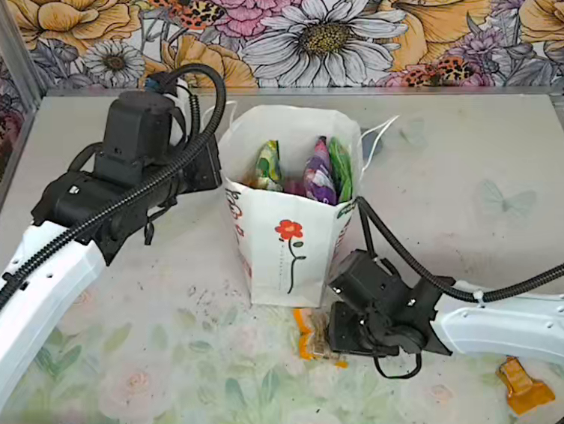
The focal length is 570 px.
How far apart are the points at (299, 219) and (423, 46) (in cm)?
58.2
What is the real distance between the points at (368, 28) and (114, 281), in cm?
67.8
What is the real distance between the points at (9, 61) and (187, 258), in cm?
55.7
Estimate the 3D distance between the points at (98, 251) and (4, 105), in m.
0.777
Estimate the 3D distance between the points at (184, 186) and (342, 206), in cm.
21.3
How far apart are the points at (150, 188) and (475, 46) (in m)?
0.900
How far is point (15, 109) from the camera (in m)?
1.188
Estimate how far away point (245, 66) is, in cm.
121.8
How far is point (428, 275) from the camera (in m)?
0.618
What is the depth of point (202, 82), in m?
1.254
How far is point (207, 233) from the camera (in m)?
1.015
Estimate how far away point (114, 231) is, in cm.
51.5
